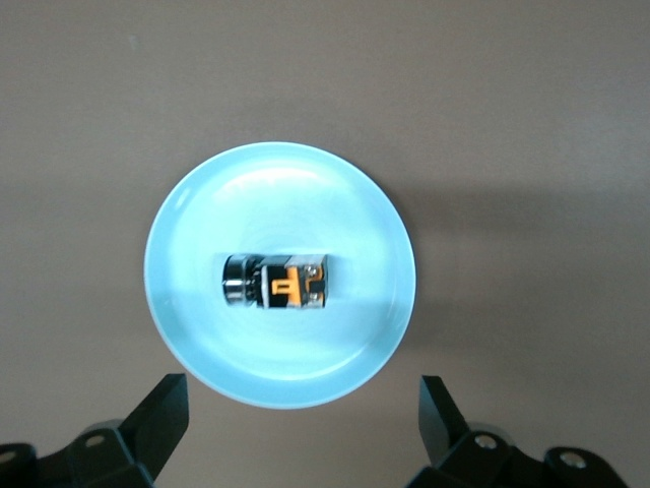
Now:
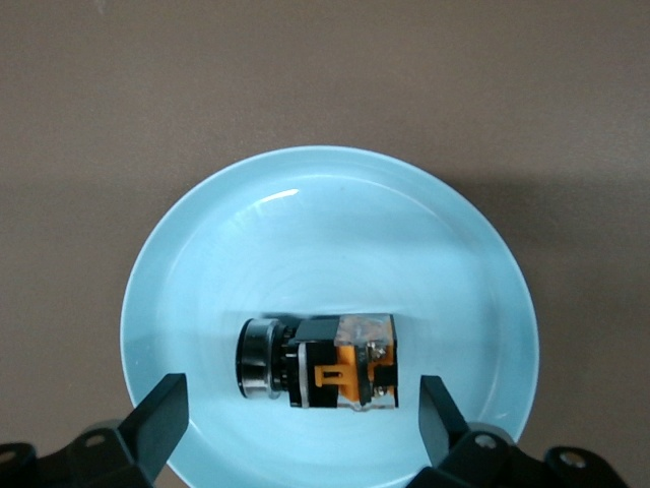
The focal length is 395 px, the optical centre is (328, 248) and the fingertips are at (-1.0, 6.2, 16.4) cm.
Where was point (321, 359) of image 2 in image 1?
[276, 276]
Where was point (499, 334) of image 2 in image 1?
[395, 268]
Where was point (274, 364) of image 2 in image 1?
[247, 282]
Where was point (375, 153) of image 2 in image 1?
[315, 148]
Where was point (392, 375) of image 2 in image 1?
[321, 287]
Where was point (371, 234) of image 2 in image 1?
[314, 202]
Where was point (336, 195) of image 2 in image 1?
[292, 176]
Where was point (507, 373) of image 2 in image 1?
[399, 292]
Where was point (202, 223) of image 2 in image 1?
[200, 192]
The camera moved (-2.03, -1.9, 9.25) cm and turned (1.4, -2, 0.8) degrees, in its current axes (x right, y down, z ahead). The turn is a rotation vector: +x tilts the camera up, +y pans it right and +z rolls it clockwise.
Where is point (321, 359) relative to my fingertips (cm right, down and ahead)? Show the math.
Same point in image 1: (276, 276)
Lens distortion: small
Corrected for the turn = (276, 276) rotated by (-1.4, 2, -0.8) degrees = (290, 286)
Shift in y = 286 - 359 = -73 px
Pixels from centre = 286 - 248 = 38 px
Depth = (focal length * move down - pixels from centre * move ahead) / shift = (395 * (-1.9) - 38 * 9.25) / (-73) = (-750.5 - 351.5) / (-73) = -1102 / (-73) = 15.1 cm
Right of the camera = (x - centre x) * depth / focal length = (321 - 328) * 15.1 / 395 = -0.3 cm
Down from the camera = (y - centre y) * depth / focal length = (359 - 248) * 15.1 / 395 = 4.2 cm
Offset = (right, down, depth) - fingertips = (-0.3, 4.2, 15.1) - (-1.0, 6.2, 16.4) = (0.7, -2.0, -1.3) cm
Would the fingertips close on that exact spot? no
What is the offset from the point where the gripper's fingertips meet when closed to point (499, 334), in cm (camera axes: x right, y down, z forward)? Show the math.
Same point in image 1: (395, 268)
Lens distortion: small
Corrected for the turn = (395, 268) rotated by (-1.4, 2, -0.8) degrees = (410, 277)
Shift in x = 410 - 499 = -89 px
Pixels from centre = 410 - 328 = 82 px
Depth = (focal length * move right - pixels from centre * move ahead) / shift = (395 * (-2.03) - 82 * 9.25) / (-89) = (-801.85 - 758.5) / (-89) = -1560.35 / (-89) = 17.5 cm
Right of the camera = (x - centre x) * depth / focal length = (499 - 328) * 17.5 / 395 = 7.6 cm
Down from the camera = (y - centre y) * depth / focal length = (334 - 248) * 17.5 / 395 = 3.8 cm
Offset = (right, down, depth) - fingertips = (7.6, 3.8, 17.5) - (-1.0, 6.2, 16.4) = (8.6, -2.4, 1.1) cm
Would the fingertips close on that exact spot? no
